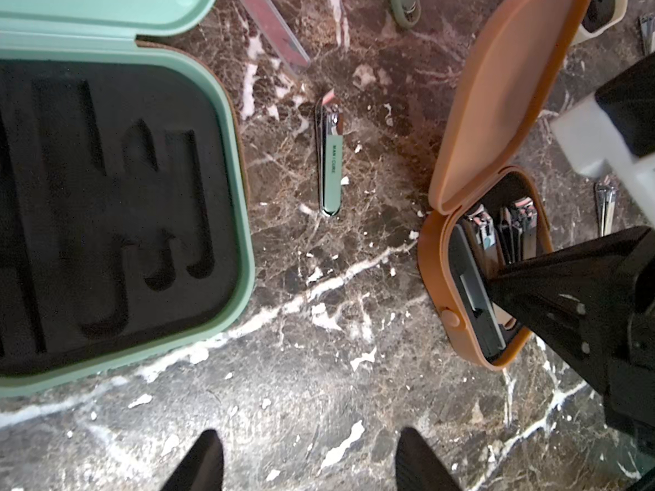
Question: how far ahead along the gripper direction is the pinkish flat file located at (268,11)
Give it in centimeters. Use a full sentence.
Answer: The forward distance from the fingertips along the tool axis to the pinkish flat file located at (268,11) is 15.0 cm.

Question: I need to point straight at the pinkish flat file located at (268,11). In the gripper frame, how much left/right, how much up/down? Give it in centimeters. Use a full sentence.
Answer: The sideways and vertical offset from the gripper's axis to the pinkish flat file located at (268,11) is 1.8 cm left and 9.8 cm up.

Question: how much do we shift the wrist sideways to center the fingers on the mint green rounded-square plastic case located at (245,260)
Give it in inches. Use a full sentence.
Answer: The left/right gap between the gripper fingers and the mint green rounded-square plastic case located at (245,260) measures 1.0 in left.

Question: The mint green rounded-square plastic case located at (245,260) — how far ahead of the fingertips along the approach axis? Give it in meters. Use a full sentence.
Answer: Only counting the approach direction, the mint green rounded-square plastic case located at (245,260) is forward of the fingertip plane by 0.077 m.

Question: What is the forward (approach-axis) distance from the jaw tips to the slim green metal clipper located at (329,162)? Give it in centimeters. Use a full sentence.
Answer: In the gripper's forward direction, the gap from the tips to the slim green metal clipper located at (329,162) measures 12.5 cm.

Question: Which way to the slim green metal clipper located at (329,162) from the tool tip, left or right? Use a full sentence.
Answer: To center on the slim green metal clipper located at (329,162), the arm must translate right.

